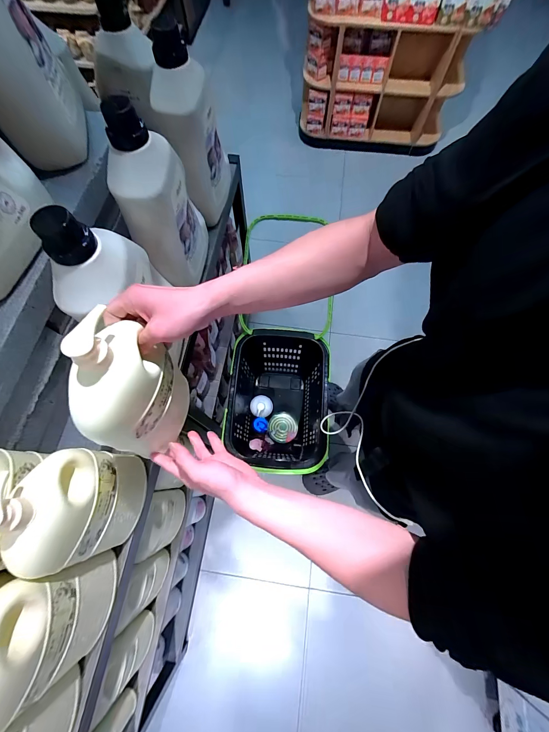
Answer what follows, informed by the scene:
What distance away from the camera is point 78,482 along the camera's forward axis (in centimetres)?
40.6

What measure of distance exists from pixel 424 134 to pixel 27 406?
2.73 meters

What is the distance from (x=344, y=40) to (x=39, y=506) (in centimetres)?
255.0

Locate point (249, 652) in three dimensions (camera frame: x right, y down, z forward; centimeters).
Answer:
(-10.7, 122.3, 126.0)

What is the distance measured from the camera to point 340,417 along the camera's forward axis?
146.6cm

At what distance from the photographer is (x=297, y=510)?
0.39 meters

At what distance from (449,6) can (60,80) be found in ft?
7.03

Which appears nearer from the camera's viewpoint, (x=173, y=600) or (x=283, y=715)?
(x=173, y=600)

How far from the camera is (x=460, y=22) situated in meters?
1.58

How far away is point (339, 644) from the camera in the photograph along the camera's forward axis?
56.63 inches

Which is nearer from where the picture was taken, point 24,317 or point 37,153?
point 24,317

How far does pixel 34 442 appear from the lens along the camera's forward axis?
19.90 inches

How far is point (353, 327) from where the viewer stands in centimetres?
160.8

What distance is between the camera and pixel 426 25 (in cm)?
159.0

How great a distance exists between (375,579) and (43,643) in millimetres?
410

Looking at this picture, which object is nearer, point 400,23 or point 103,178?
point 103,178

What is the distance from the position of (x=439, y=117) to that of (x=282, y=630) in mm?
3182

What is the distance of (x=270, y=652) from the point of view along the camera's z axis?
1.31 metres

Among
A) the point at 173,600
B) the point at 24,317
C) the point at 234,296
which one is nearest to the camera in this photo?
the point at 234,296

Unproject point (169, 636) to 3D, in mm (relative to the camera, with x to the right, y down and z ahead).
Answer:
(-369, 952, 1042)

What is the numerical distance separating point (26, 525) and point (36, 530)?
0.49 inches

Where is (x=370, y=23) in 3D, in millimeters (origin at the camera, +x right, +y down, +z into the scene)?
(534, -1907, 1621)

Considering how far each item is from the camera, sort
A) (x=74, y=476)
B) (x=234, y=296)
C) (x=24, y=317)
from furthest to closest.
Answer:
1. (x=24, y=317)
2. (x=74, y=476)
3. (x=234, y=296)
